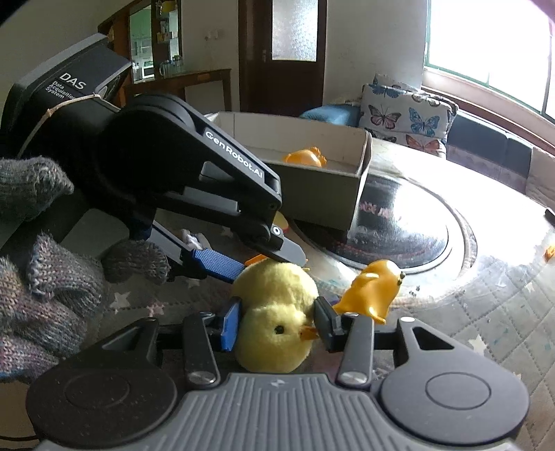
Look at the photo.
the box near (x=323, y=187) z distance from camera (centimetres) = 25.5
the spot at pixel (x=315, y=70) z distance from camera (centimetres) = 181.8
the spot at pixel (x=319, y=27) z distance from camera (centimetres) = 148.2
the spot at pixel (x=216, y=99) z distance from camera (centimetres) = 220.7
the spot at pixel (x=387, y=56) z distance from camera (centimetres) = 140.3
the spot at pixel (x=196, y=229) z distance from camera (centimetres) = 28.0
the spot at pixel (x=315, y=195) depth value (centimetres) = 26.5
